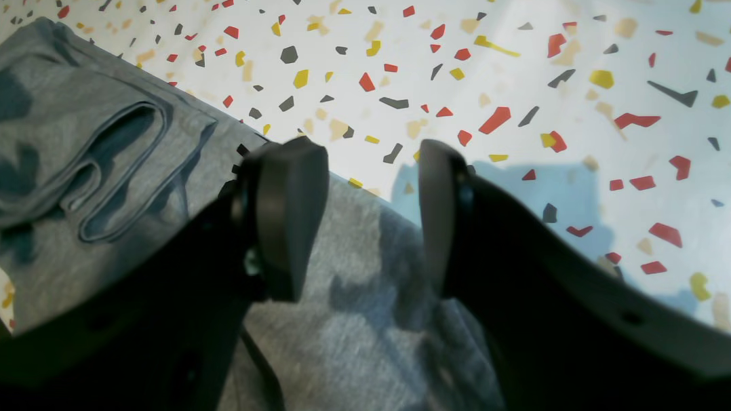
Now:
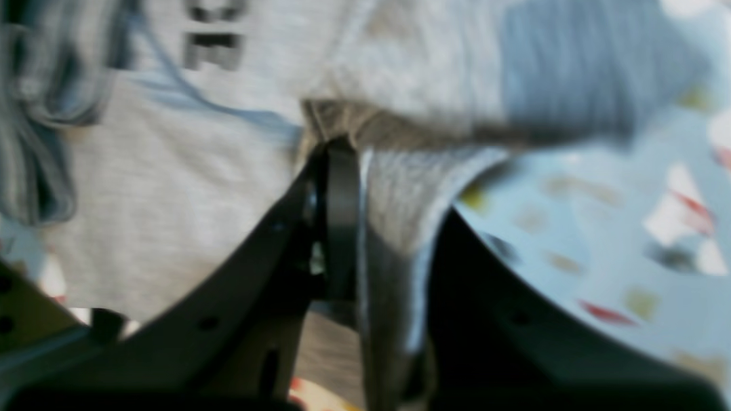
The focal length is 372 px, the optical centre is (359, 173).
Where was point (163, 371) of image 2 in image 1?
on the gripper
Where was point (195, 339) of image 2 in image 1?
on the gripper
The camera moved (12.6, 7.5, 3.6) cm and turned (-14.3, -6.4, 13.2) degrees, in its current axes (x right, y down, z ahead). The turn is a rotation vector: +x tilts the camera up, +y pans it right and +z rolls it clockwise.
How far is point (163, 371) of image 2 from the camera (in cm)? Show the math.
Same point in image 1: it moves with the camera, so can't triangulate
Estimated depth ≈ 4.8 cm
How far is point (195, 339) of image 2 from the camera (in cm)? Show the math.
Same point in image 1: it moves with the camera, so can't triangulate
Estimated depth ≈ 5.3 cm
